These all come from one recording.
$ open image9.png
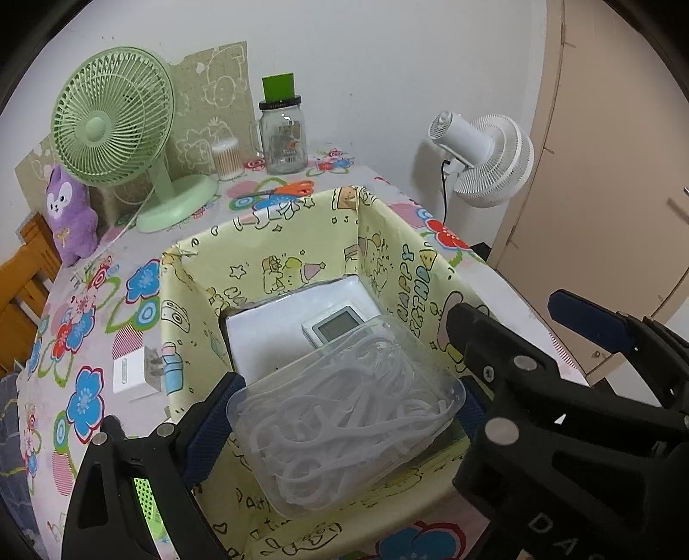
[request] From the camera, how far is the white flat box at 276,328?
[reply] 217 mm
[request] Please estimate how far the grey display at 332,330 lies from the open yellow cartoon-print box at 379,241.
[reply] 73 mm
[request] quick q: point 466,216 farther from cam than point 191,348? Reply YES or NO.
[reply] YES
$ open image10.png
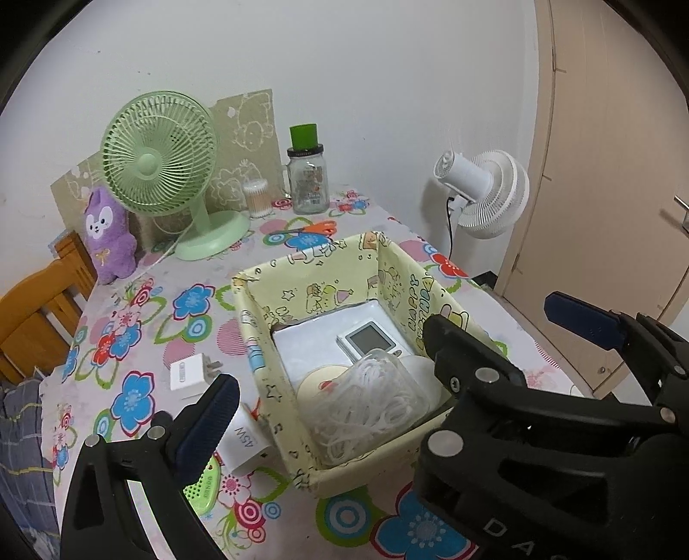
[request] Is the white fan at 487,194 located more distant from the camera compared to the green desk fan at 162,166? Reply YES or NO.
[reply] YES
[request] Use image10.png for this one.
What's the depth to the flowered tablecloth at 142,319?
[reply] 333 mm
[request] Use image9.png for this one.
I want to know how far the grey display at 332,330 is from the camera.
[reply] 194 mm
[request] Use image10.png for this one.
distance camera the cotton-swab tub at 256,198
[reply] 511 mm
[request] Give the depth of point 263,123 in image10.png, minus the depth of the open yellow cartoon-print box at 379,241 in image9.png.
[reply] 291 mm
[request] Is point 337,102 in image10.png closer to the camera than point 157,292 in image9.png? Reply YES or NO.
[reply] NO
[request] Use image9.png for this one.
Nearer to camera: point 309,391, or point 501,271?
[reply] Point 309,391
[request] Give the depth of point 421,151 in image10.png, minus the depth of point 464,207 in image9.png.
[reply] -287 mm
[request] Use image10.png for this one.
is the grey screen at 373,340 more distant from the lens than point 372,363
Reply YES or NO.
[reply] YES
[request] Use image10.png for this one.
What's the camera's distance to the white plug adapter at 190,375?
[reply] 238 mm
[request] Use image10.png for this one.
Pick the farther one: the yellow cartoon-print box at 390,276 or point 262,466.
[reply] The yellow cartoon-print box at 390,276
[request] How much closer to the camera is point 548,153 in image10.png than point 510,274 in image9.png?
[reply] 455 mm
